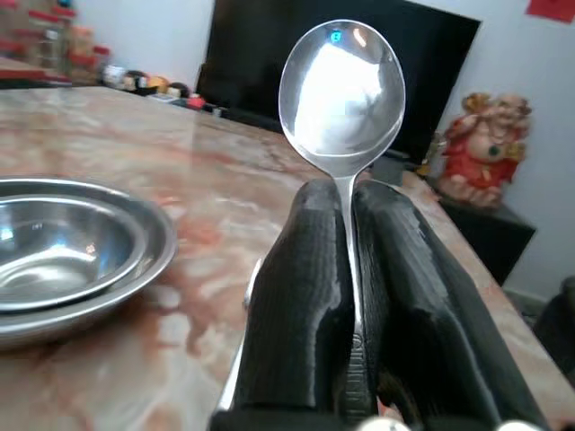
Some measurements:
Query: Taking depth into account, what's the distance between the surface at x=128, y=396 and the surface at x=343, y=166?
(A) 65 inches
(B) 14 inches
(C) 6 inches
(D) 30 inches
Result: (C) 6 inches
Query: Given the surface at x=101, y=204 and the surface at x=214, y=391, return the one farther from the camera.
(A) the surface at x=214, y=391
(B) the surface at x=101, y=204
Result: (B) the surface at x=101, y=204
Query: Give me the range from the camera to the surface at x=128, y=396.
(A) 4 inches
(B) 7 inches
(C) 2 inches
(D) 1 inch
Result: (B) 7 inches
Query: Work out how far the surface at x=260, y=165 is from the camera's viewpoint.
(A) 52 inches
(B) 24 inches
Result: (B) 24 inches
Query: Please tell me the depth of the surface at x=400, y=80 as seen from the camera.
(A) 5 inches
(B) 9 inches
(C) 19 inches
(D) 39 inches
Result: (A) 5 inches
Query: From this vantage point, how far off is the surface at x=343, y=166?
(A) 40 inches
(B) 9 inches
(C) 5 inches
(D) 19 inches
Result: (C) 5 inches
